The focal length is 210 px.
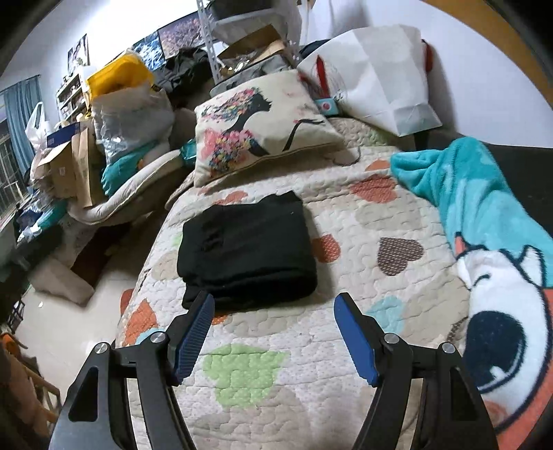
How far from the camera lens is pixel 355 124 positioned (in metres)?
0.570

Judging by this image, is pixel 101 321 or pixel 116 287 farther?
pixel 116 287

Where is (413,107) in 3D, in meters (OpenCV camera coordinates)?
(0.361, -0.340, 0.382)

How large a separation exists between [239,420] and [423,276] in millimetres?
291

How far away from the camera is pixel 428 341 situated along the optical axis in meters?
0.172

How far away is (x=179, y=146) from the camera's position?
0.832m

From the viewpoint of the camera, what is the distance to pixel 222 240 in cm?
30.3

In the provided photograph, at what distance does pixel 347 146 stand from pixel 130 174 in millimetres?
757

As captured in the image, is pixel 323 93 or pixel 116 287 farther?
pixel 116 287

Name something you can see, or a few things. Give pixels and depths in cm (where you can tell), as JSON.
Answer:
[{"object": "heart-patterned quilt", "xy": [346, 242], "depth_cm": 32.6}, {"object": "white paper bag", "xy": [380, 76], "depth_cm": 38.1}, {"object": "black pants", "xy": [245, 249], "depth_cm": 28.5}, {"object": "printed pillow", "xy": [256, 127], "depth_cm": 46.8}, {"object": "teal fox blanket", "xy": [483, 215]}]

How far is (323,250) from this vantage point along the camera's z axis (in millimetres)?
326

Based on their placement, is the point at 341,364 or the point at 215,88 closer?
the point at 341,364

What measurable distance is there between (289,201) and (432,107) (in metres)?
0.486

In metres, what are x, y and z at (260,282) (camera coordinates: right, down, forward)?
(-0.016, 0.052, 0.248)

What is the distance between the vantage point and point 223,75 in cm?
75.4

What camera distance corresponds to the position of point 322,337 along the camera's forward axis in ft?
0.732

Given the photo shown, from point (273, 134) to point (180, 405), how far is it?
1.771ft

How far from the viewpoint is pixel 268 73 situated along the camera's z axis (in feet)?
2.231
